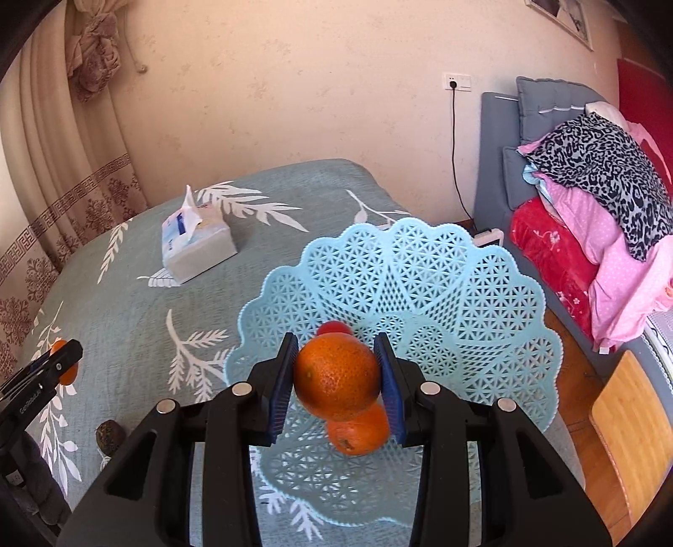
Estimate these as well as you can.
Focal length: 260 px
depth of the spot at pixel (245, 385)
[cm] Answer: 8
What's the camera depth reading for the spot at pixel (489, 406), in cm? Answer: 7
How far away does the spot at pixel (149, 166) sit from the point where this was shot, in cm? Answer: 84
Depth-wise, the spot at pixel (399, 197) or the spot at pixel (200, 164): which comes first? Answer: spot at pixel (200, 164)
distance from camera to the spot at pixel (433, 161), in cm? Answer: 115
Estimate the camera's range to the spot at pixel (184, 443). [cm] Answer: 6
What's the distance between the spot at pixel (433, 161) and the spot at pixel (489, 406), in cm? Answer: 134
